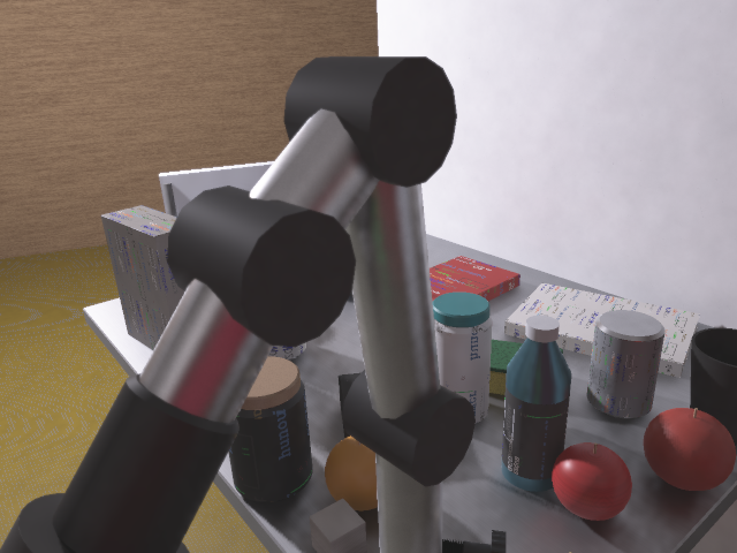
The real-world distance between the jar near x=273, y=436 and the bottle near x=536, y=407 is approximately 24.9cm.
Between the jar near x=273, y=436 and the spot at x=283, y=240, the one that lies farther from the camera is the jar near x=273, y=436.
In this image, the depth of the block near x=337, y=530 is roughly 50.7cm.
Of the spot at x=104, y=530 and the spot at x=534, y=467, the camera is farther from the spot at x=534, y=467.
